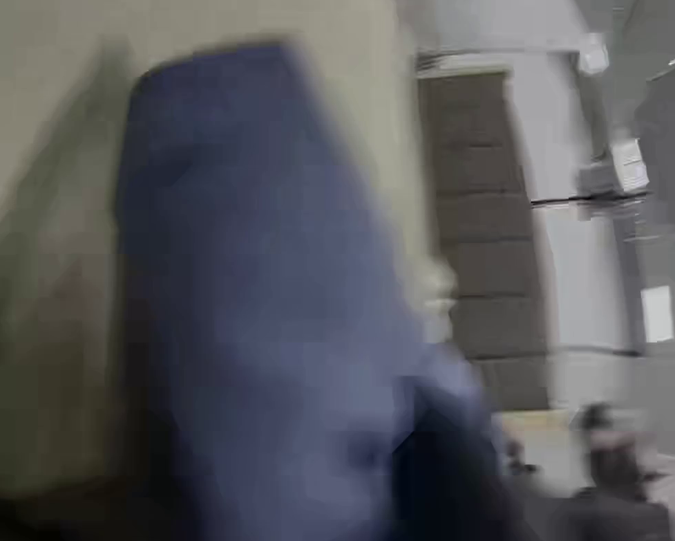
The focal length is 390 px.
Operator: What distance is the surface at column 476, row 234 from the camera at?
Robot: approximately 43.4 inches
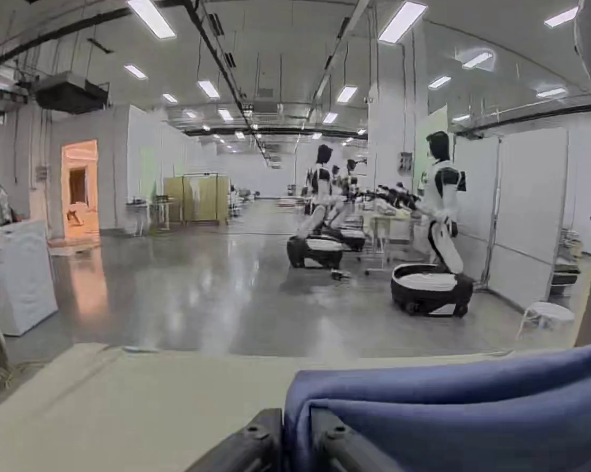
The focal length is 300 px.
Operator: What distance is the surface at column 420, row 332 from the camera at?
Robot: approximately 79.9 inches
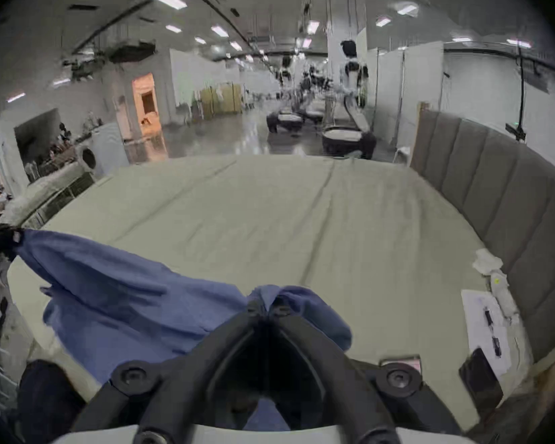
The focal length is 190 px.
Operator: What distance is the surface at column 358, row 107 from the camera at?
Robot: approximately 77.5 inches
